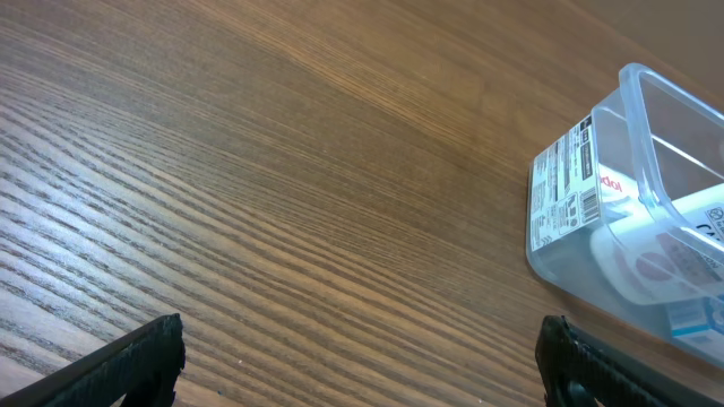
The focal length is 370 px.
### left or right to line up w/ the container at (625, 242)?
right

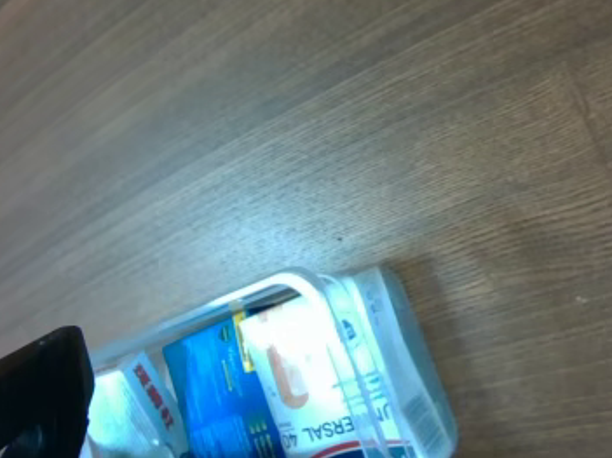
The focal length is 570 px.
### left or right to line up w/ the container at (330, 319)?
left

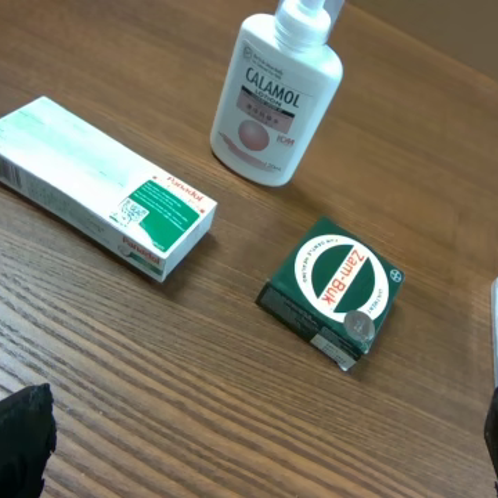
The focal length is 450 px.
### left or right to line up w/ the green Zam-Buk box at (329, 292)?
right

